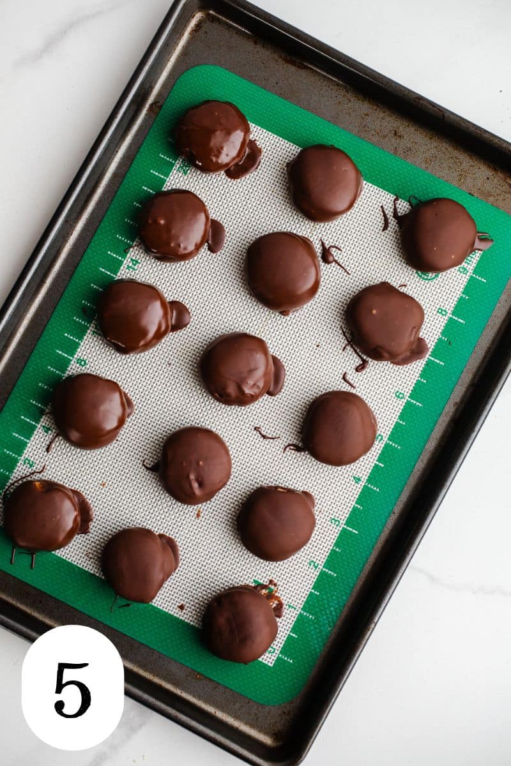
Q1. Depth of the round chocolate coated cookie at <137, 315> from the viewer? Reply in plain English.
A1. 54.3 cm or so.

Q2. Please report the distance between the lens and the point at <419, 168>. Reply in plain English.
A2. I'd say 57.5 cm.

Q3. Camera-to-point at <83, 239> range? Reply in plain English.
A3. Its depth is about 56.0 cm.

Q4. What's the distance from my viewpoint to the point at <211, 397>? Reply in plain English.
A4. 56.4 cm, roughly.

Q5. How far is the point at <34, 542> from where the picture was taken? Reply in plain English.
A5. I'd estimate 54.3 cm.

